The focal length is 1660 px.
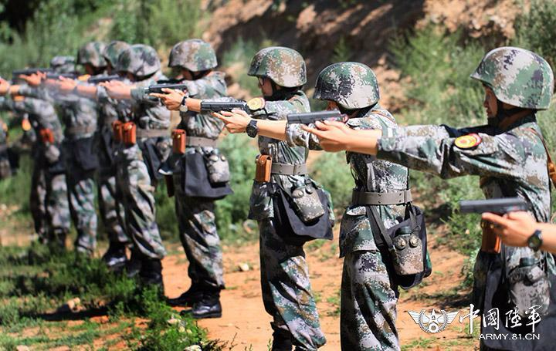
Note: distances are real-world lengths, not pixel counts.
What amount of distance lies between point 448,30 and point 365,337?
15712mm

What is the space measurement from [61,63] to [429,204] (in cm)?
575

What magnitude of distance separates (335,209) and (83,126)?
3.33 m

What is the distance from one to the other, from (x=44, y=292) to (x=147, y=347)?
4797mm

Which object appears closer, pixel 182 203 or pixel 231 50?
pixel 182 203

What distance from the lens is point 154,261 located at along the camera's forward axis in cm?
1652

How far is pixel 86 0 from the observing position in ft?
129

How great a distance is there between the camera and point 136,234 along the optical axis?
16297 millimetres

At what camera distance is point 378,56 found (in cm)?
2637

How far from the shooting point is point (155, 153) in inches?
650

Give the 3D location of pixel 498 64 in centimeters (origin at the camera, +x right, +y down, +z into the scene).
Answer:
(109, -55, 821)

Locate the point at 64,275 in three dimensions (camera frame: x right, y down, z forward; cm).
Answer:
(-231, 109, 1803)

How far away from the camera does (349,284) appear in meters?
9.86

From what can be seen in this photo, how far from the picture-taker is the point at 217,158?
14.8 meters

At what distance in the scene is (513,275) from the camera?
801cm

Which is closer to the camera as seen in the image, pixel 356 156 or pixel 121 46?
pixel 356 156

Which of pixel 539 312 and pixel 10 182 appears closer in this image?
pixel 539 312

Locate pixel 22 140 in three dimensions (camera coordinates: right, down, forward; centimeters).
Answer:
(-360, -49, 2345)

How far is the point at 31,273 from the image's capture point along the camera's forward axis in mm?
19453

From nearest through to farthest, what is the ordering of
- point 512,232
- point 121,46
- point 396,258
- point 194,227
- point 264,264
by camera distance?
1. point 512,232
2. point 396,258
3. point 264,264
4. point 194,227
5. point 121,46

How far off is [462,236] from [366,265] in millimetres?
7047

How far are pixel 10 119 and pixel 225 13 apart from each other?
4922 mm

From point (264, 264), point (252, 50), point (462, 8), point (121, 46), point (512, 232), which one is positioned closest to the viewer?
point (512, 232)
